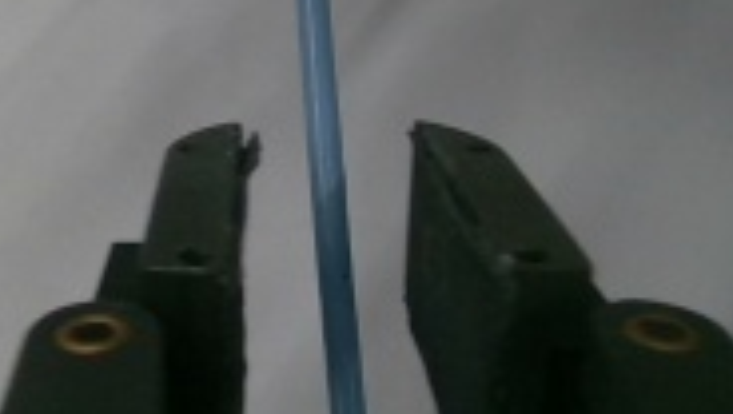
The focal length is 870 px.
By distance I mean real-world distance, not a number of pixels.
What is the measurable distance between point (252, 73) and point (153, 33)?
2.4cm

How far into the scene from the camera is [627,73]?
0.16m

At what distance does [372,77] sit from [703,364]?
10.6cm

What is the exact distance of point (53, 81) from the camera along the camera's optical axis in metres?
0.17

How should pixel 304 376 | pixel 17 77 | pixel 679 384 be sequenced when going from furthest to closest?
pixel 17 77, pixel 304 376, pixel 679 384

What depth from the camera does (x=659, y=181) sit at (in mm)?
157

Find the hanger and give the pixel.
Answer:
(312, 9)

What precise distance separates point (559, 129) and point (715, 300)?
0.123 ft

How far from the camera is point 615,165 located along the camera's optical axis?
0.518 feet

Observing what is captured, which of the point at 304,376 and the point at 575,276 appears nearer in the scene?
the point at 575,276

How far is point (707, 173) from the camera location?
0.16 meters

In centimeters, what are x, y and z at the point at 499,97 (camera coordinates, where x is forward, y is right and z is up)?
(16.3, 2.4, 2.0)

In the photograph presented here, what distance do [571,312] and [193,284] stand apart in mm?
31

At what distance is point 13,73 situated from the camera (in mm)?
170

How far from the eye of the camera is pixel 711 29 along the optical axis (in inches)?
6.49

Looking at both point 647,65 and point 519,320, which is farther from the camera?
point 647,65

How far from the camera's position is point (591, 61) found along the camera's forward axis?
0.16 m

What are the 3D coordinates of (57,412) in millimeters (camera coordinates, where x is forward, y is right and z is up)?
(58, -21, -14)
